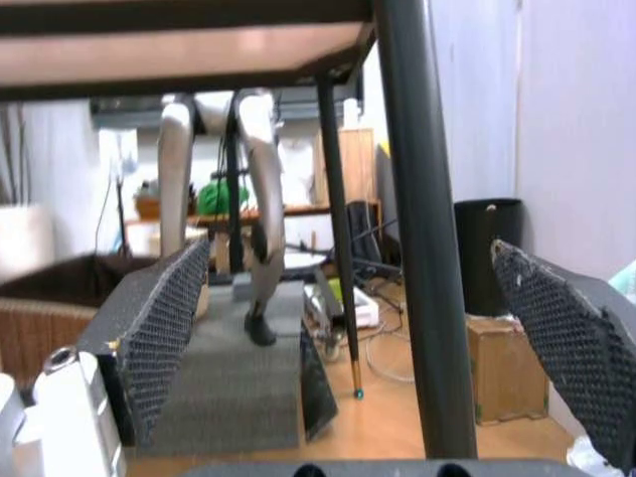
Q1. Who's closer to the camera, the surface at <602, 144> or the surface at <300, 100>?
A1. surface at <602, 144>

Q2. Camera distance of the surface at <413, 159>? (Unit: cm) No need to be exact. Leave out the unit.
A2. 26

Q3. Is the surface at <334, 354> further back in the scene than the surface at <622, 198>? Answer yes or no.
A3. Yes.

